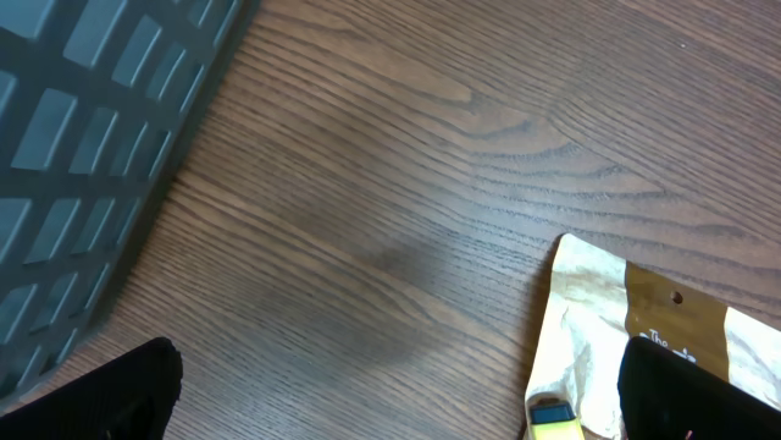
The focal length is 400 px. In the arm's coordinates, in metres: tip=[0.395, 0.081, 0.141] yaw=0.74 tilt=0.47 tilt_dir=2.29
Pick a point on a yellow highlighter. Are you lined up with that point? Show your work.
Yellow highlighter: pixel (554, 421)
Spot straight below the gripper: (388, 280)
Offset right in the picture ≈ 0.089 m
Offset up in the picture ≈ -0.070 m
Picture right, in the arm's axes = (cos(yaw), sin(yaw)) = (cos(0.74), sin(0.74)) = (0.738, 0.674)
Picture up, in the arm's axes = (-sin(yaw), cos(yaw)) = (-0.674, 0.738)
Move = offset right × picture right + offset up × picture up = 0.089 × (0.738, 0.674) + (-0.070) × (-0.674, 0.738) = (0.113, 0.008) m
Goal = tip + move = (0.395, 0.081) + (0.113, 0.008) = (0.508, 0.089) m
Distance to move = √(0.113² + 0.008²) = 0.113 m
Lined up (within 0.02 m)? 0.113 ≥ 0.02, so no
